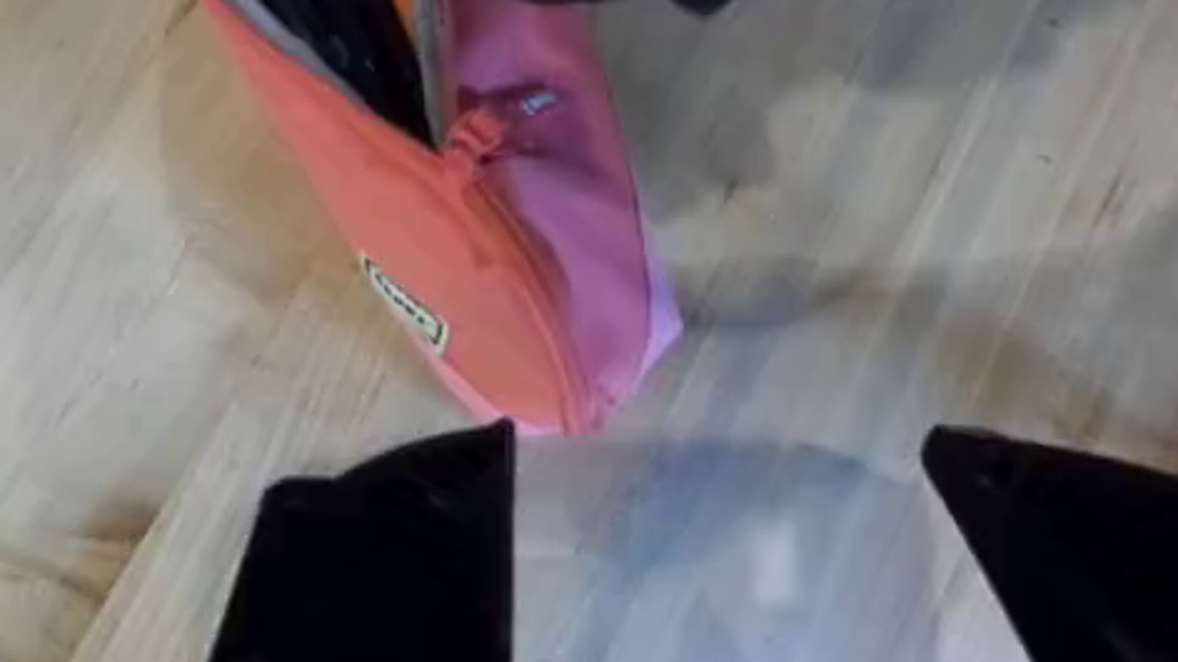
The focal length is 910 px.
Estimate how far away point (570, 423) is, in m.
0.28
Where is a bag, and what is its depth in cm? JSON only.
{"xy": [492, 228], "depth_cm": 23.5}
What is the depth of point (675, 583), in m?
0.31
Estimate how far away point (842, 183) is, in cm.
33.4
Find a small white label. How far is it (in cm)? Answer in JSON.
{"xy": [410, 311], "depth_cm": 28.5}
